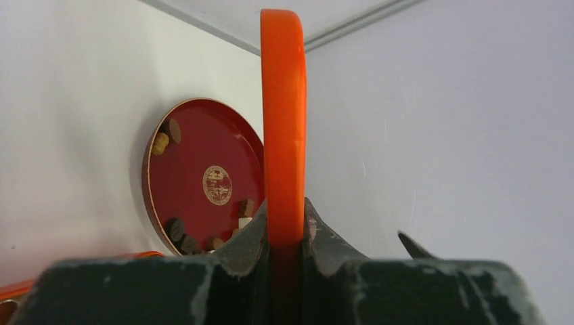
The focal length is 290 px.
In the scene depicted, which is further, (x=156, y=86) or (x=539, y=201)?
(x=539, y=201)

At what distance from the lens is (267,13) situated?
7.6 cm

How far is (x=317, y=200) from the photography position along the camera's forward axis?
83.5 cm

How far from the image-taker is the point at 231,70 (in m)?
0.63

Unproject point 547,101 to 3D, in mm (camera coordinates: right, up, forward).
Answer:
(520, 125, 588)

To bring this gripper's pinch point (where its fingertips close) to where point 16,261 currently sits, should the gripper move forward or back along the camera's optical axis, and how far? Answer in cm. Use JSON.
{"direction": "forward", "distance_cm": 11.8}

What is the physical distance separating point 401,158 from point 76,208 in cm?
65.5

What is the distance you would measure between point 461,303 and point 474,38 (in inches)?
30.47

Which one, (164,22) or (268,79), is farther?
(164,22)

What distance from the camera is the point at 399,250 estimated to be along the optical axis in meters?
0.74

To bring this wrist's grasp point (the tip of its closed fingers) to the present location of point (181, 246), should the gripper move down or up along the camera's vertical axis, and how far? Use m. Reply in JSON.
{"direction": "down", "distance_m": 0.096}

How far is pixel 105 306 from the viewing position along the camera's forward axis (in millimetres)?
30

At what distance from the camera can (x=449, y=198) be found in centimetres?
68.2

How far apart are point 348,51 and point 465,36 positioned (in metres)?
0.27

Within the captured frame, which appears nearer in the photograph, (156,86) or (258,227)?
(258,227)

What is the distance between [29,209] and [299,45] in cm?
34.1

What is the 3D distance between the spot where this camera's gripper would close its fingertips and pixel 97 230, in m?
0.29

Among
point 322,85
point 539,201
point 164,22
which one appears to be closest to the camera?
point 164,22

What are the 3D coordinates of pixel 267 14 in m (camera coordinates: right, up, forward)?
(-0.006, 0.039, 0.076)

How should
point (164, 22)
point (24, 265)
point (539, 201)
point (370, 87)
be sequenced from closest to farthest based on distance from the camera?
point (24, 265), point (164, 22), point (539, 201), point (370, 87)

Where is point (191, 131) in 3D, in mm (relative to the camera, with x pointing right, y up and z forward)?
(-165, 54, 484)

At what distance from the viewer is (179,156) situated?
1.474 ft

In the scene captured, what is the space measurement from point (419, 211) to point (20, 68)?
0.76 meters

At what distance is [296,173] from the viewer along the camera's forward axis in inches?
3.21

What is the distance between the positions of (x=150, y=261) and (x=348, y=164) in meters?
0.77

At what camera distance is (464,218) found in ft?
2.20

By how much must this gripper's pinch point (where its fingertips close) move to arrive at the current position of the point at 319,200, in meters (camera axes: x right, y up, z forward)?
(0.082, -0.087, 0.683)
